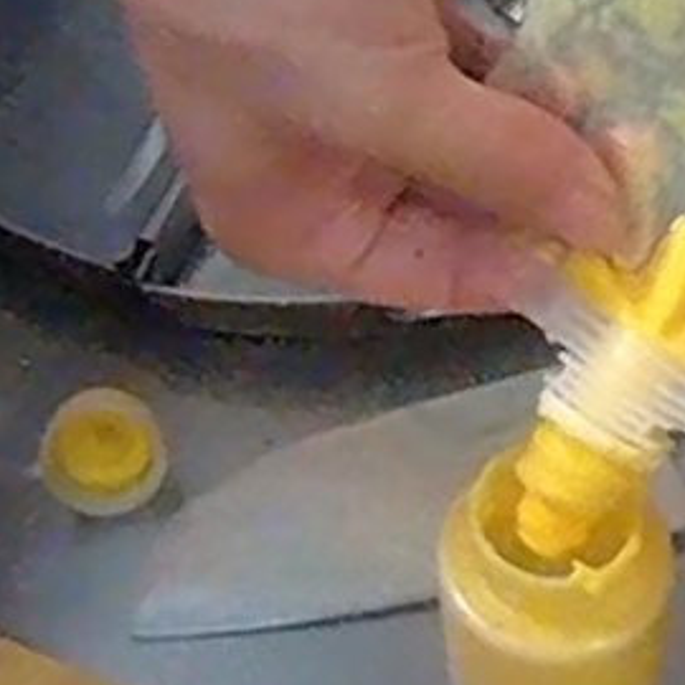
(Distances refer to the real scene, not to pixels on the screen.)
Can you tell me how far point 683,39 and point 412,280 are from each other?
0.07m

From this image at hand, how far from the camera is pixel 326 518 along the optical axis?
459mm

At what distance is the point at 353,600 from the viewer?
1.449 ft

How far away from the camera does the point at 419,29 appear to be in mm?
244

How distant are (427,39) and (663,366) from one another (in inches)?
2.91

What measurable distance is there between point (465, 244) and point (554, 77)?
3.7 cm

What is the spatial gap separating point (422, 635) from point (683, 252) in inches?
7.75

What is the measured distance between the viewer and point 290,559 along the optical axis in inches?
17.83

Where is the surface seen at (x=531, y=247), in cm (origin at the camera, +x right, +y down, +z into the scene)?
(3.7, -1.9, 28.2)

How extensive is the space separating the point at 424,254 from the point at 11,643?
213 mm

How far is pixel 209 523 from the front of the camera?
0.46 meters

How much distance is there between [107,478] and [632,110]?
0.26 metres

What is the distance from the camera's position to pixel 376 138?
10.10 inches

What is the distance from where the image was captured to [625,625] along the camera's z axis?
280 millimetres

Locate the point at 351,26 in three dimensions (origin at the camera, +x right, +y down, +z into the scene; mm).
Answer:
(1, -52, 240)

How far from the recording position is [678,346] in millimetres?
265

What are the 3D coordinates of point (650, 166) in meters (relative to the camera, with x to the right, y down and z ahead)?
(0.058, -0.033, 0.270)

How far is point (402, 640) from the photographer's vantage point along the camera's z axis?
431 millimetres
